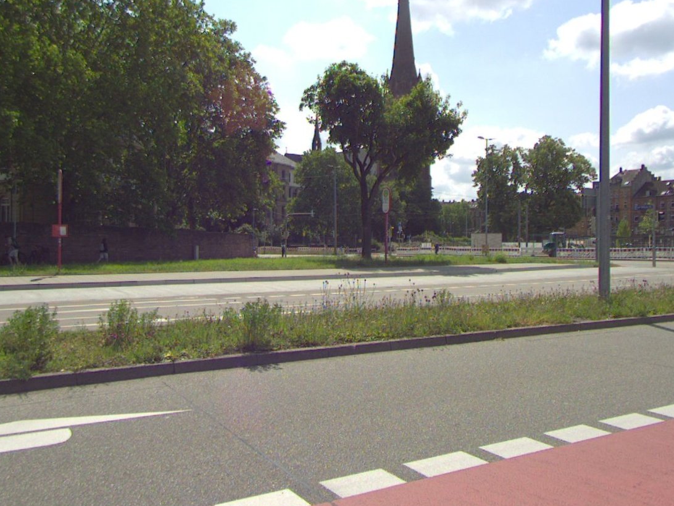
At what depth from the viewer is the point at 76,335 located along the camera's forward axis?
7302mm

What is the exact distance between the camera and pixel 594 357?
7778mm

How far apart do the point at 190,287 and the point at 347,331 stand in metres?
10.8

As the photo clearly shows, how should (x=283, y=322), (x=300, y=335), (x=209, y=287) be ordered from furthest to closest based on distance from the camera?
(x=209, y=287), (x=283, y=322), (x=300, y=335)

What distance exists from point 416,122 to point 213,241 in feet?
78.3

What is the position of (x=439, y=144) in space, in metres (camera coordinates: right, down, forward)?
(5.43, -5.64, 33.43)

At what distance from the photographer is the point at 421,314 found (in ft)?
30.0

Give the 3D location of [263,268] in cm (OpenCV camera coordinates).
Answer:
(-290, 57, 2338)

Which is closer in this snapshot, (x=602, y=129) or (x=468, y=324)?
(x=468, y=324)

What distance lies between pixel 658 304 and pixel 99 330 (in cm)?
1029

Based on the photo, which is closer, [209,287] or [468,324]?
[468,324]

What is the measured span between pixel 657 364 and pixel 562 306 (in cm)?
381

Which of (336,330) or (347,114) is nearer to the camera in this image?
(336,330)

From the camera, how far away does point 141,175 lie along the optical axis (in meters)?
37.1

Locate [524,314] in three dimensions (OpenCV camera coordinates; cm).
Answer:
(300, 95, 1031)

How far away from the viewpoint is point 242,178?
4465 cm

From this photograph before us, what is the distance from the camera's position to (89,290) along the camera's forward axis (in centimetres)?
1658

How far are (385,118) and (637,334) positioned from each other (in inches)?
990

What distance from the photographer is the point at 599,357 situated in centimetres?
773

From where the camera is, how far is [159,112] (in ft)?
110

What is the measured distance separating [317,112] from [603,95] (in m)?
22.3

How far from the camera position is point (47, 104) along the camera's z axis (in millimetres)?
27714

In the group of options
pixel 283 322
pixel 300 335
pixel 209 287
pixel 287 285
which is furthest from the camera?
pixel 287 285
